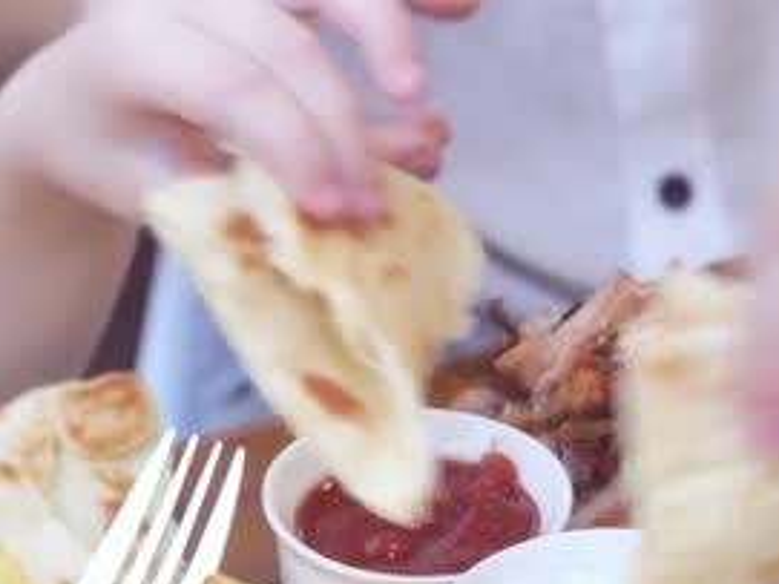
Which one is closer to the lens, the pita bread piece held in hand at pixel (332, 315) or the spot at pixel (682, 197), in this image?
pita bread piece held in hand at pixel (332, 315)
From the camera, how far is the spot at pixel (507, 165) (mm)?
940
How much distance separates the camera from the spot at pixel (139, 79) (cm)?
72.3
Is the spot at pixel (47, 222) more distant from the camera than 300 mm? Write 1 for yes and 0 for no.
1
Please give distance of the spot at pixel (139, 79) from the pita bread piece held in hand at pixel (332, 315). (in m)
0.070
